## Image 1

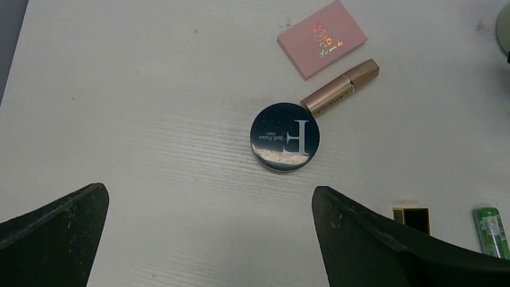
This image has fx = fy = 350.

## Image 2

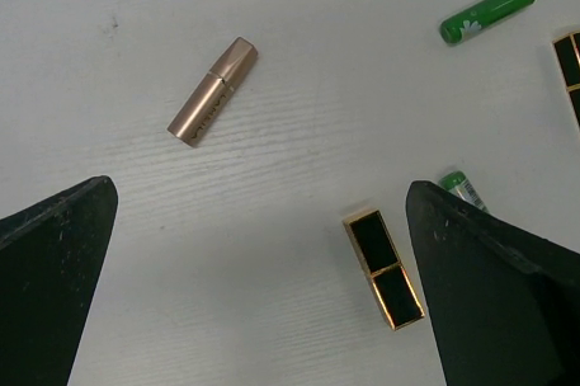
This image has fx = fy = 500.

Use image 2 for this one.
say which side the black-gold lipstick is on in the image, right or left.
right
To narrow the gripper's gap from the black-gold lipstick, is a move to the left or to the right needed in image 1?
right
